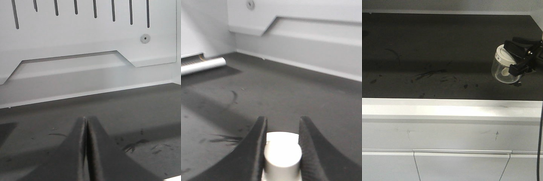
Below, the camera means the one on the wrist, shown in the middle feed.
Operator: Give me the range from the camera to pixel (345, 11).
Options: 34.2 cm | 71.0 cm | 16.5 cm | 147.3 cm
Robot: 71.0 cm
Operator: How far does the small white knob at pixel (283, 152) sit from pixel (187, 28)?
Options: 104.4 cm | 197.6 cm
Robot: 104.4 cm
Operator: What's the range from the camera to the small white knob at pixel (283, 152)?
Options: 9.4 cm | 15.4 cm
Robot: 9.4 cm
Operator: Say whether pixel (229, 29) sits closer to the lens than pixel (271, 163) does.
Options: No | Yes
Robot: No
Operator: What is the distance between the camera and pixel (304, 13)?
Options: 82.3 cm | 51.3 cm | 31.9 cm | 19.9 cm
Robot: 82.3 cm
